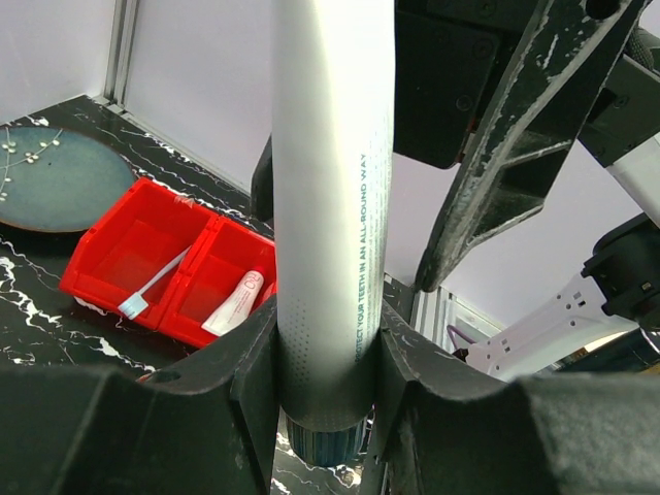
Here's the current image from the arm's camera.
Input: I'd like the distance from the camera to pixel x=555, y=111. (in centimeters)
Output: 12.7 cm.
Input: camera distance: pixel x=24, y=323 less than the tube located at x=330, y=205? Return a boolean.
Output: False
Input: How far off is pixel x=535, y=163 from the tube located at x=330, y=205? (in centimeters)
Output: About 8.9 cm, straight-line.
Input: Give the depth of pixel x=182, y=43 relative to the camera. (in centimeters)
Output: I'd say 71.2 cm.
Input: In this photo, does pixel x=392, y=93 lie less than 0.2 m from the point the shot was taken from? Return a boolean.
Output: True
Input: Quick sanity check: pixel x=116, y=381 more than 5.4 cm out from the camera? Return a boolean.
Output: False
